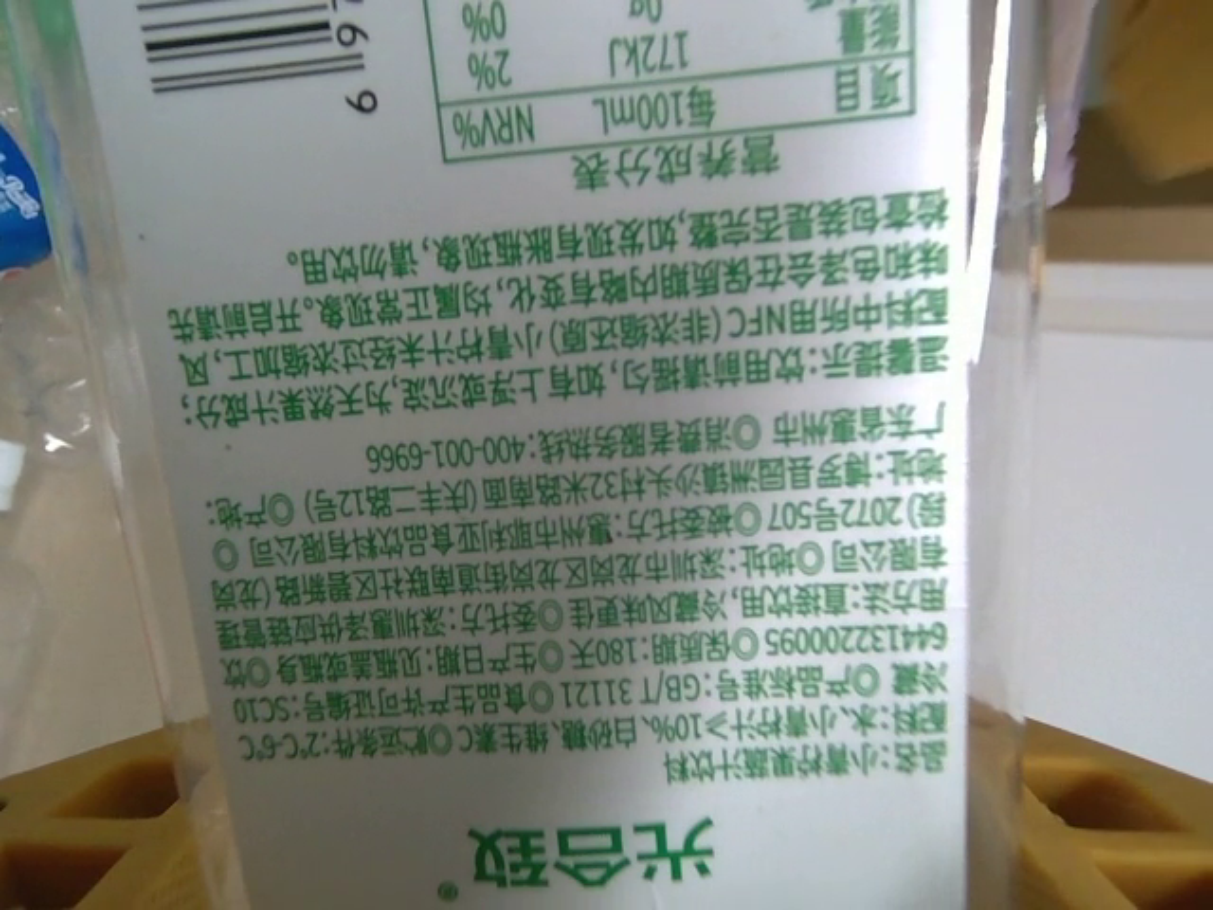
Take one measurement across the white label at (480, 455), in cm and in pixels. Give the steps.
Physical span ≈ 5.4 cm
Endpoints: (163, 455), (963, 455)
Span in the image = 963 - 163 = 800 px
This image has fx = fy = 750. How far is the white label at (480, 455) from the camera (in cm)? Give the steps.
Distance = focal length · physical span / span in the image = 750 · 5.4 / 800 = 5.1 cm
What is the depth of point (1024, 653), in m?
0.554
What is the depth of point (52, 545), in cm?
26.7
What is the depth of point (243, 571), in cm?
5.3
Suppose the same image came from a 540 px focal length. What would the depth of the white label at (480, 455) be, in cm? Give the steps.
Distance = focal length · physical span / span in the image = 540 · 5.4 / 800 = 3.6 cm
